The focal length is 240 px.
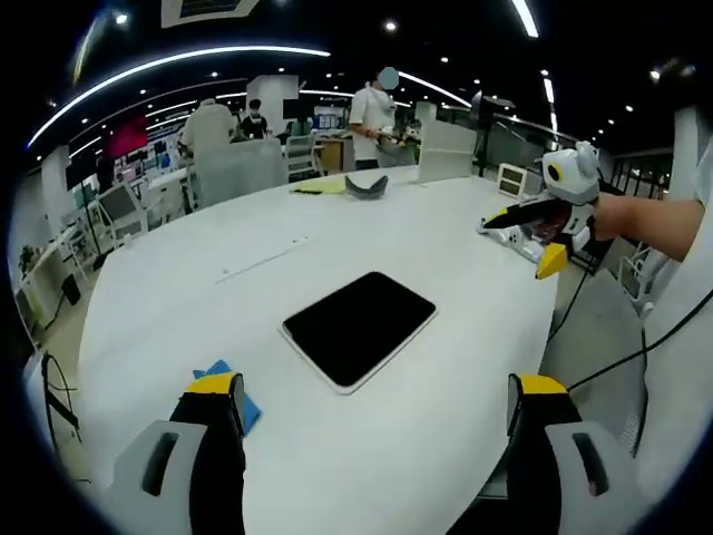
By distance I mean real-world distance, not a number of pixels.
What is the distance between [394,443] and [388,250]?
437 mm

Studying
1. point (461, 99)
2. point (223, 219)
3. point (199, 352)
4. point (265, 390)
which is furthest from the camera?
point (461, 99)

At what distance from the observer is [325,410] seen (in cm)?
25.5

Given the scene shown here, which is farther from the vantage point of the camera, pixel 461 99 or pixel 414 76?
pixel 461 99

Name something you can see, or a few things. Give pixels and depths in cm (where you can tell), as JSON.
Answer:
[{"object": "blue cleaning cloth", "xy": [252, 410], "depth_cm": 22.8}, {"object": "white table", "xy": [446, 256], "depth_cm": 56.8}, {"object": "yellow sheet", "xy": [321, 187], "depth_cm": 100.2}, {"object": "dark rectangular mirror", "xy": [357, 327]}, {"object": "black cable", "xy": [625, 359]}]

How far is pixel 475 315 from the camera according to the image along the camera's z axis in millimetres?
402

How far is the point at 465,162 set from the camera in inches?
56.18

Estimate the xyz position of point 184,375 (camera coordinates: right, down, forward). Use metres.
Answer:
(-0.289, 0.158, 0.254)

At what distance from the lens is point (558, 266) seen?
0.622 ft

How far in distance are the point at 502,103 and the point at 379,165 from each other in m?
5.625

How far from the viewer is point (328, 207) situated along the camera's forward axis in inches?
31.80

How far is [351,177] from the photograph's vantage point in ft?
3.945

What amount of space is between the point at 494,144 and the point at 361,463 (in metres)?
6.984

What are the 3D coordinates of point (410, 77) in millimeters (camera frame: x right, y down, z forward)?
(995, -4874, 4311)

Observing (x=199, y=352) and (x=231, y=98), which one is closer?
(x=199, y=352)

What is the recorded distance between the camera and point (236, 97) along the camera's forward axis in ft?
13.181

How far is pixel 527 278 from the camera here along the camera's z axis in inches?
20.09

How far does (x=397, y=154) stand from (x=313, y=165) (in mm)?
2003
